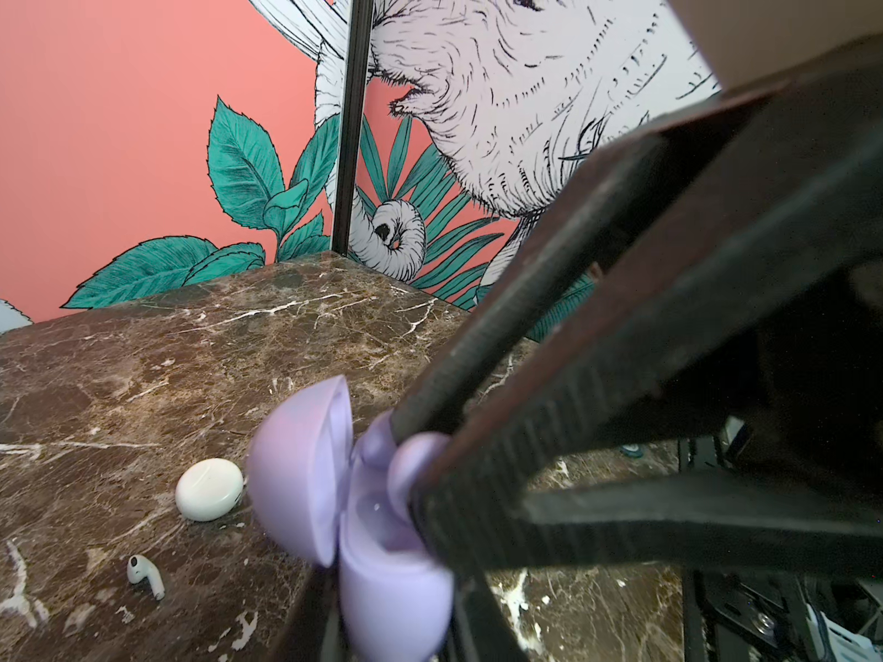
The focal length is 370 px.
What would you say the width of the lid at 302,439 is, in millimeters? roughly 19 millimeters
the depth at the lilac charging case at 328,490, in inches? The lilac charging case at 328,490 sits about 2.7 inches away.
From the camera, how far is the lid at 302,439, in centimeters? About 7.0 centimeters from the camera.
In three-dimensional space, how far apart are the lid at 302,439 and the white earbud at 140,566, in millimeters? The distance is about 277 millimeters.
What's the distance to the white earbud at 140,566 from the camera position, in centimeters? 25.4 centimeters.
